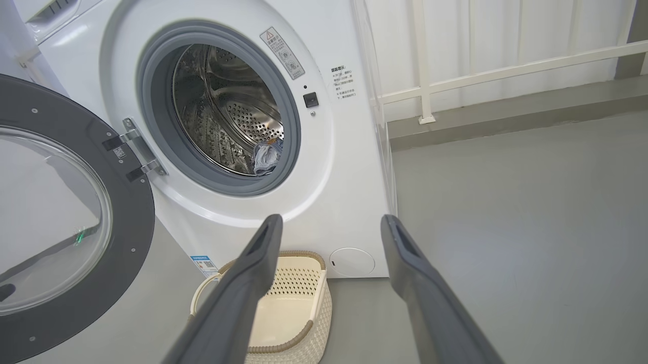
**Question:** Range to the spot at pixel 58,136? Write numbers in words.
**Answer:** Thirty-nine centimetres.

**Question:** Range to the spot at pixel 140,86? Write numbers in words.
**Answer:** Forty-five centimetres.

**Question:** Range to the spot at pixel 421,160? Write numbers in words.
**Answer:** One hundred six centimetres.

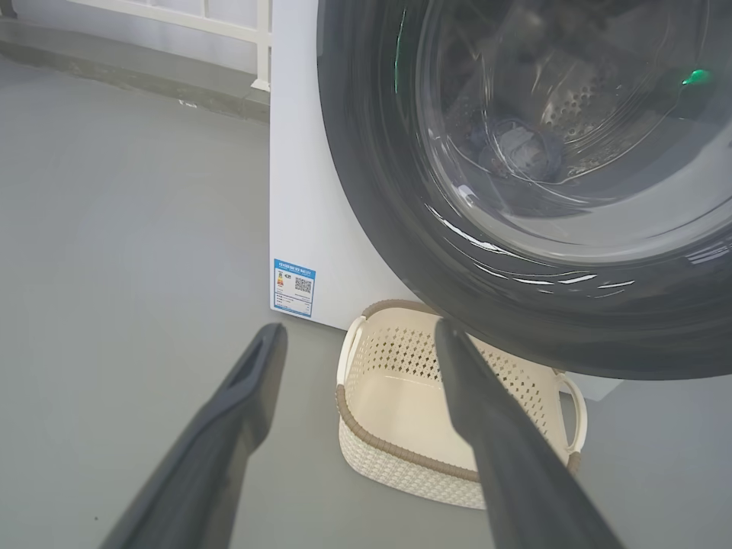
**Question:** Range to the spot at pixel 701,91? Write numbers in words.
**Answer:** Thirty-three centimetres.

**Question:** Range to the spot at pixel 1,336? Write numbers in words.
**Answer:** Fifty-one centimetres.

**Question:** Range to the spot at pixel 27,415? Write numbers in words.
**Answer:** Forty-five centimetres.

